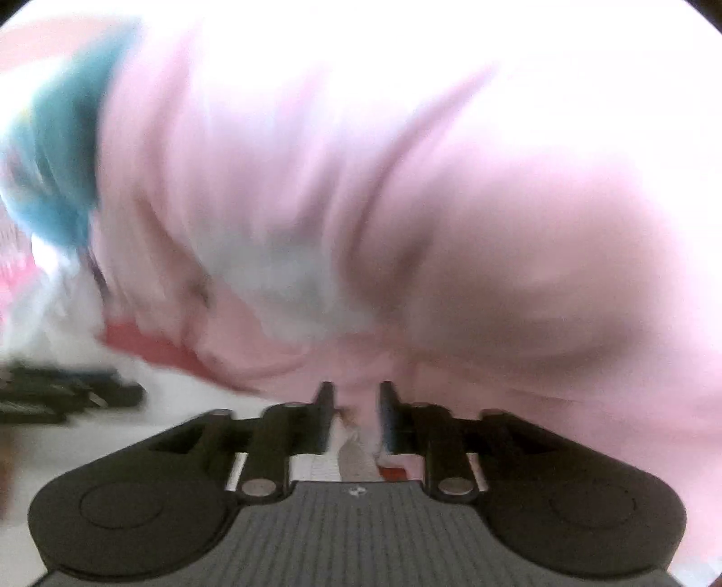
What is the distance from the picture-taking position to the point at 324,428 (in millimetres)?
95

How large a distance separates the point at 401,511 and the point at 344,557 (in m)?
0.015

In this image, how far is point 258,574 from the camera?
3.6cm

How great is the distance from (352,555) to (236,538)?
0.062 feet

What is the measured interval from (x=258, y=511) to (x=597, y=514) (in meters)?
0.063

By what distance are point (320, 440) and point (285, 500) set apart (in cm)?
3.7

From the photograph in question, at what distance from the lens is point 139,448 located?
0.062 metres

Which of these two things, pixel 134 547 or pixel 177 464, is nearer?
pixel 134 547

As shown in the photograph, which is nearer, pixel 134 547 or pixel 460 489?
pixel 134 547

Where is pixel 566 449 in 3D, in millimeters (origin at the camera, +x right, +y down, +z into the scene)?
(49, 34, 65)

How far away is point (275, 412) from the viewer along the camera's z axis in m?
0.092

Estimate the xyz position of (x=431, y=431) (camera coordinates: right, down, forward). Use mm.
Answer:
(18, 32, 82)

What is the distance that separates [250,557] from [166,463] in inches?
1.30

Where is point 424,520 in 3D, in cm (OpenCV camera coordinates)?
(1.1, 3.7, 4.9)

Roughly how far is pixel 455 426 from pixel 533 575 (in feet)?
0.171

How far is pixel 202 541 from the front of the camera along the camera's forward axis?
0.040 metres

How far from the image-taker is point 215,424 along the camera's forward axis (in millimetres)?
82

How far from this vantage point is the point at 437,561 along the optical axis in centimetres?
4.0

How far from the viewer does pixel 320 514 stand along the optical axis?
0.051 metres

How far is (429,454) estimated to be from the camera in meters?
0.070
